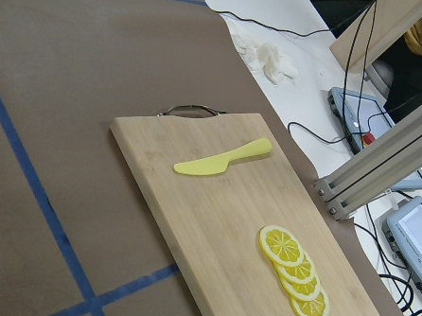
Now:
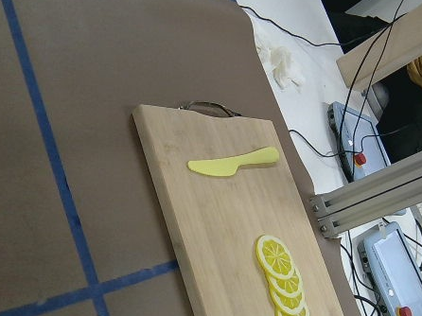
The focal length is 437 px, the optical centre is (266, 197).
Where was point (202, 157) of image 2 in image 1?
[189, 158]
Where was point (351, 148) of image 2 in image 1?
[357, 129]
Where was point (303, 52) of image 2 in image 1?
[292, 45]
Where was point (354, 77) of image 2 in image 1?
[348, 58]
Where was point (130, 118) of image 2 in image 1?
[108, 133]
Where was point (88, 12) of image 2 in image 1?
[53, 40]
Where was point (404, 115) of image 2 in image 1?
[411, 88]
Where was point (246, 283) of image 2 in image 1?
[253, 276]
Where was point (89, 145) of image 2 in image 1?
[69, 164]
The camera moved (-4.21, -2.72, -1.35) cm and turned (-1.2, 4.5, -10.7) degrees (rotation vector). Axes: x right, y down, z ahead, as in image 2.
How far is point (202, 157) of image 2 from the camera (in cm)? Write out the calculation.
Same point in image 1: (189, 158)
Lens distortion: small
Without the rotation = (189, 158) rotated by (1.2, -4.5, 10.7) degrees = (163, 131)
Shift in x = 163 − 202 = -39 px
Pixels from centre = 163 − 266 = -103 px
Depth = (focal length × move right − pixels from centre × move ahead) ÷ shift = (437 × (-4.21) − (-103) × (-1.35)) ÷ (-39) = (-1839.77 − 139.05) ÷ (-39) = -1978.82 ÷ (-39) = 50.7 cm
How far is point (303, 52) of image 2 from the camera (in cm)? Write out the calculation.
Same point in image 1: (292, 45)
Lens distortion: small
Without the rotation = (292, 45) rotated by (1.2, -4.5, 10.7) degrees = (287, 40)
Shift in x = 287 − 303 = -16 px
Pixels from centre = 287 − 266 = 21 px
Depth = (focal length × move right − pixels from centre × move ahead) ÷ shift = (437 × (-4.21) − 21 × (-1.35)) ÷ (-16) = (-1839.77 − (-28.35)) ÷ (-16) = -1811.42 ÷ (-16) = 113.2 cm
